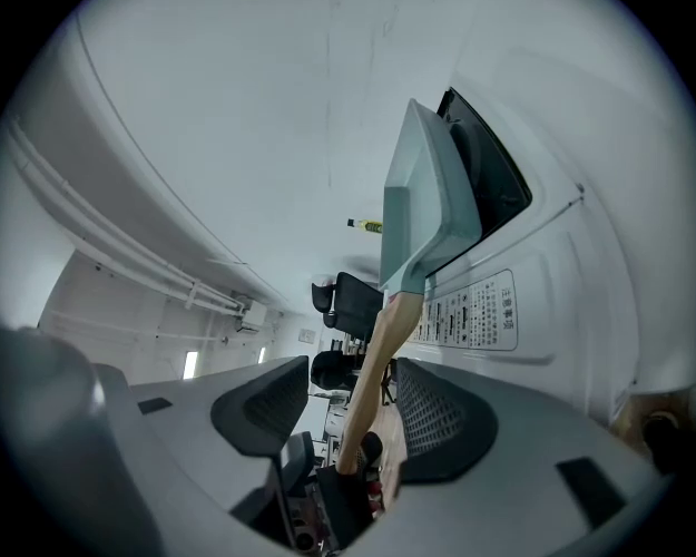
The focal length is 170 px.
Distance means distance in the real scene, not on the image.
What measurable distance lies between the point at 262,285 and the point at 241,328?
1.50 metres

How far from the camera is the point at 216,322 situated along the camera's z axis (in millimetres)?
3132

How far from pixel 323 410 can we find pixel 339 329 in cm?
239.9

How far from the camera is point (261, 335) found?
15.533 ft

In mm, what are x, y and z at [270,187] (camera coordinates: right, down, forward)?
(-386, -448, 727)

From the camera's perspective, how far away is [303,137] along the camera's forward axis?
478 mm

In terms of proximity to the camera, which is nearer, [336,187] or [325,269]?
[336,187]

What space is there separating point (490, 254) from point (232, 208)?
1254 millimetres

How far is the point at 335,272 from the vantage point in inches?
65.04

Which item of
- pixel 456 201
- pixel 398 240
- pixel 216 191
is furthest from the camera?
pixel 216 191

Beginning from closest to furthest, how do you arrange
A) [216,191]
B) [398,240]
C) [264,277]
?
[398,240], [216,191], [264,277]

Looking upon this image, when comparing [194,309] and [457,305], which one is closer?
[457,305]

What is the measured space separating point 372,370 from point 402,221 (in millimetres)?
228

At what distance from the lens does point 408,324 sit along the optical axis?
133 millimetres

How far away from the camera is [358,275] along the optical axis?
161.5cm

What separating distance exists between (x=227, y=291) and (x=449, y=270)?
4520mm

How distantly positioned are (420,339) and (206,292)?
9.110ft

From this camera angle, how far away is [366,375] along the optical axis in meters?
0.13

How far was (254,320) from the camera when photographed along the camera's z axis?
145.42 inches

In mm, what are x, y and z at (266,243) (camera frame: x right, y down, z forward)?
(-678, -292, 1304)

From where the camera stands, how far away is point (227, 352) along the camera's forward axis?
3.61 m

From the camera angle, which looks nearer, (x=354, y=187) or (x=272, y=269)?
(x=354, y=187)

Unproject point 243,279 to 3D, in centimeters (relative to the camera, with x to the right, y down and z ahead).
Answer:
(-179.1, 1.3, 260.7)
